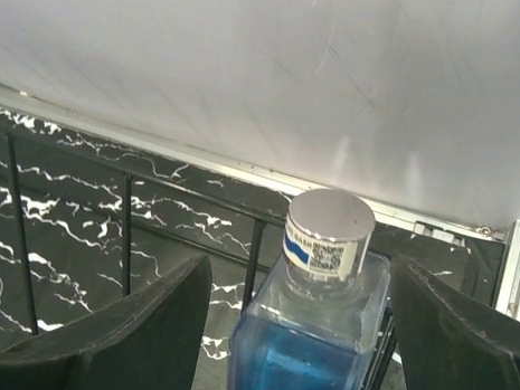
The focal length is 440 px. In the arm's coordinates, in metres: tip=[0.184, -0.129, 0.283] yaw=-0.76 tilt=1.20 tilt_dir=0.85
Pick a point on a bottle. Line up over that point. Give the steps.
Bottle: pixel (304, 338)
Going straight down, the gripper lands at: (307, 281)
Offset right in the picture ≈ -0.002 m
Offset up in the picture ≈ -0.021 m
Picture right, in the arm's axes = (cos(yaw), sin(yaw)) = (cos(-0.76), sin(-0.76)) = (0.725, -0.689)
Picture up, in the arm's axes = (-sin(yaw), cos(yaw)) = (0.689, 0.725)
Move = offset right * picture right + offset up * picture up = -0.002 * (0.725, -0.689) + (-0.021) * (0.689, 0.725) = (-0.016, -0.014) m
New position = tip + move = (0.184, -0.129) + (-0.016, -0.014) = (0.168, -0.143) m
Distance to move = sqrt((-0.016)^2 + (-0.014)^2) = 0.021 m
Lined up already (within 0.02 m)? 0.021 >= 0.02, so no
